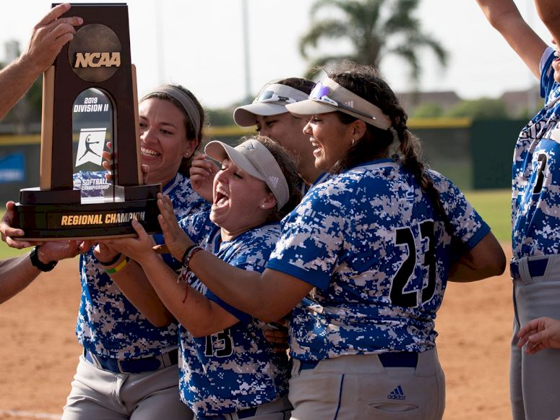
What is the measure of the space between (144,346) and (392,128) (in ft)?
5.35

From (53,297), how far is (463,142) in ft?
147

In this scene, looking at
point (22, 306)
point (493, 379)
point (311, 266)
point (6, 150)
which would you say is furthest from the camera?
point (6, 150)

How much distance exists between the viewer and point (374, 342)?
6083 mm

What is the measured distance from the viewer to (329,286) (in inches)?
246

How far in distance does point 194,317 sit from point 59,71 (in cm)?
97

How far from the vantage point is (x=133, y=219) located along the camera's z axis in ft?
20.0

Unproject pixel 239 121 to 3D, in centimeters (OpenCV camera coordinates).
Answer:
(-20, -44, 904)

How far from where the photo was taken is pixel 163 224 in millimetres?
6299

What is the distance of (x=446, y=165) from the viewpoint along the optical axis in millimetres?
69397

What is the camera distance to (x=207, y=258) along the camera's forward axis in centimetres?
613

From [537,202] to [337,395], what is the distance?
52.6 inches

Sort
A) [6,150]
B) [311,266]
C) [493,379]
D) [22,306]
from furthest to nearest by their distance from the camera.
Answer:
[6,150]
[22,306]
[493,379]
[311,266]

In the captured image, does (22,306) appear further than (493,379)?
Yes

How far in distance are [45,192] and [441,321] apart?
15.2m

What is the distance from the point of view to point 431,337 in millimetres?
6475

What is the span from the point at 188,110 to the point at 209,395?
200cm

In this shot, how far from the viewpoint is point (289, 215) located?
249 inches

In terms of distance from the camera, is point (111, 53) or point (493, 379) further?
point (493, 379)

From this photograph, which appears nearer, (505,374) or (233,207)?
(233,207)

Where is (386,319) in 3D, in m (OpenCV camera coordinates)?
(0.36, 0.37, 6.15)

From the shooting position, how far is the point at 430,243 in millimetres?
6472

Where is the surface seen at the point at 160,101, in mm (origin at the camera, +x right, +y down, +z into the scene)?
(-537, -485, 8166)
